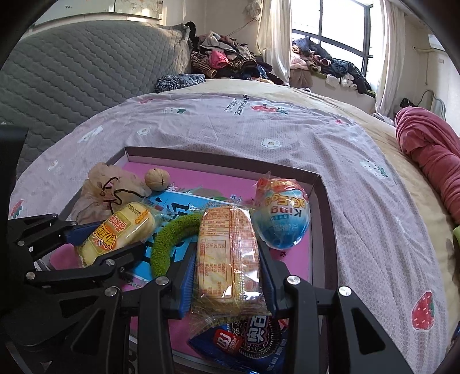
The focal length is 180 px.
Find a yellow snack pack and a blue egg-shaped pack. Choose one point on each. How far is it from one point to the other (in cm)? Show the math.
Yellow snack pack: at (133, 223), depth ≈ 14.0 cm
Blue egg-shaped pack: at (281, 213), depth ≈ 13.8 cm
Difference across the image ≈ 12.8 cm
Depth difference = 14.0 - 13.8 = 0.2 cm
Distance = √(difference across the image² + depth difference²) = √(12.8² + 0.2²) = 12.8 cm
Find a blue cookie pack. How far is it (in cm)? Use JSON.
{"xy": [251, 344], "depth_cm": 8.4}
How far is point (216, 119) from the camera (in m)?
0.374
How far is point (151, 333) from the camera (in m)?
0.043
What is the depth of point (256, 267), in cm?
9.6
